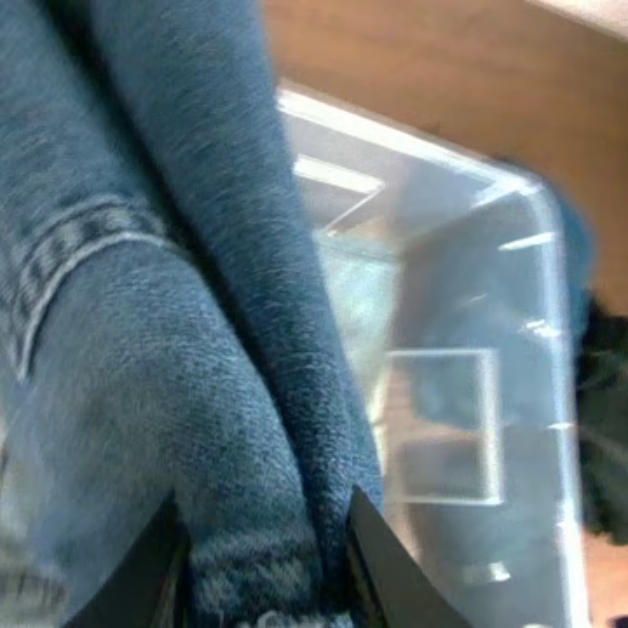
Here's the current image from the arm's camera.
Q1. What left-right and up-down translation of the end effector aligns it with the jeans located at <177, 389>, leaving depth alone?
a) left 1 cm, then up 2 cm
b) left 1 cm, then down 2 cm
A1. a

